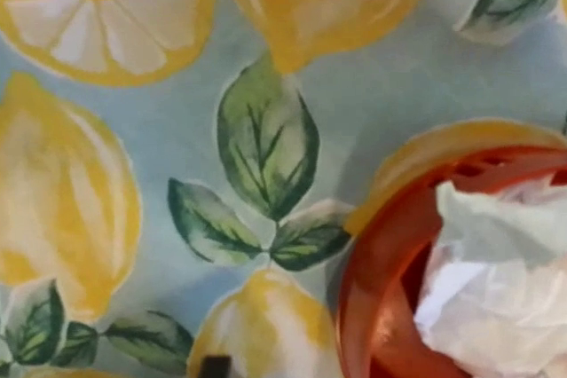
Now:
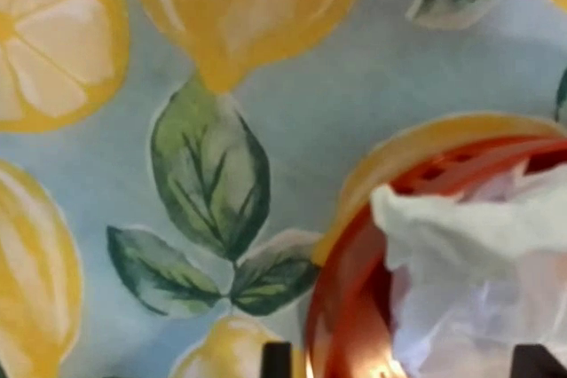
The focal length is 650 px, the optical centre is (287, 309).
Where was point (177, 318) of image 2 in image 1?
[221, 265]
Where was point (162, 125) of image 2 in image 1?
[231, 95]
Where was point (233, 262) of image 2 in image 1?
[276, 222]
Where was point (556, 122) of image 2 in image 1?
[563, 135]
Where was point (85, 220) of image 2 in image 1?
[150, 170]
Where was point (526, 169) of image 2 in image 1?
[552, 181]
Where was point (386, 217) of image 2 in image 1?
[448, 208]
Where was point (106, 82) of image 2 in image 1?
[187, 50]
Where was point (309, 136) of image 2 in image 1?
[357, 120]
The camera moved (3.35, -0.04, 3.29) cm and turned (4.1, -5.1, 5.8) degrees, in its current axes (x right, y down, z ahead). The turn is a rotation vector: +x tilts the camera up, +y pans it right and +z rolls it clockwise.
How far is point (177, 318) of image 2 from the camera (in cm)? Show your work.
Match in image 1: (221, 265)
Lens distortion: small
With the camera's turn undone = (221, 265) rotated by (-4.1, 5.1, -5.8) degrees = (277, 316)
Shift in x = 277 - 177 = 100 px
Pixels from centre = 277 - 287 = -10 px
Depth = (focal length * move right - pixels from centre * move ahead) / shift = (650 * 3.35 - (-10) * 3.29) / 100 = (2177.5 - (-32.9)) / 100 = 2210.4 / 100 = 22.1 cm
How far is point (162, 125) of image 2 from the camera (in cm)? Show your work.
Match in image 1: (231, 95)
Lens distortion: small
With the camera's turn undone = (231, 95) rotated by (-4.1, 5.1, -5.8) degrees = (271, 150)
Shift in x = 271 - 162 = 109 px
Pixels from centre = 271 - 287 = -16 px
Depth = (focal length * move right - pixels from centre * move ahead) / shift = (650 * 3.35 - (-16) * 3.29) / 109 = (2177.5 - (-52.64)) / 109 = 2230.14 / 109 = 20.5 cm
